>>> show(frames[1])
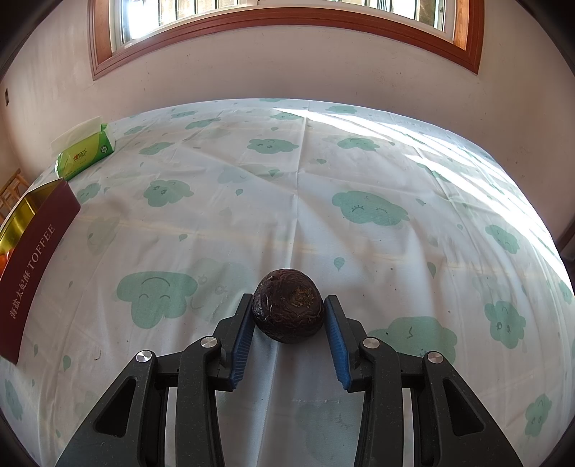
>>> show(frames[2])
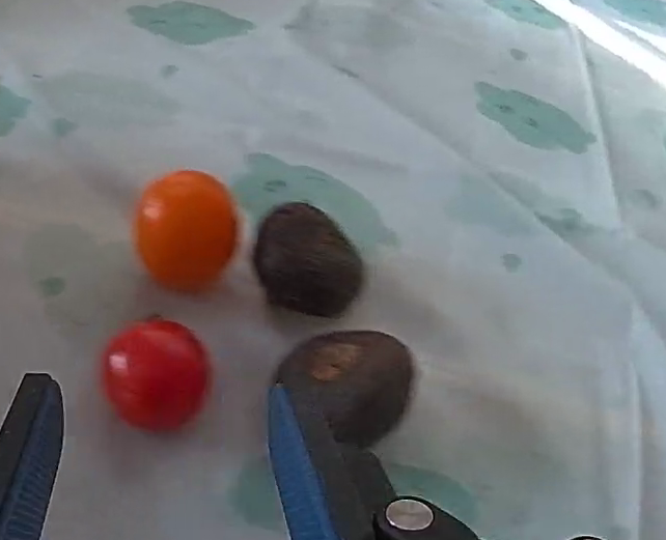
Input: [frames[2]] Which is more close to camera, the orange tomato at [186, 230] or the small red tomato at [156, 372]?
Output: The small red tomato is closer.
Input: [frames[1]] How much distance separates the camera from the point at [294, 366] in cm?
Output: About 10.5 centimeters from the camera.
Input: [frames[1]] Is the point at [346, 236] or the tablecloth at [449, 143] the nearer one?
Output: The point at [346, 236] is closer to the camera.
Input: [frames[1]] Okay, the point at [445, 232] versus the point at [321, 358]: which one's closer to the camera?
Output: The point at [321, 358] is in front.
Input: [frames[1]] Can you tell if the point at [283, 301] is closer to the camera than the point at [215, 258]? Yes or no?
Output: yes
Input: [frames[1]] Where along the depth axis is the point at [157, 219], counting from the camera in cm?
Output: The depth is 17.5 centimeters.
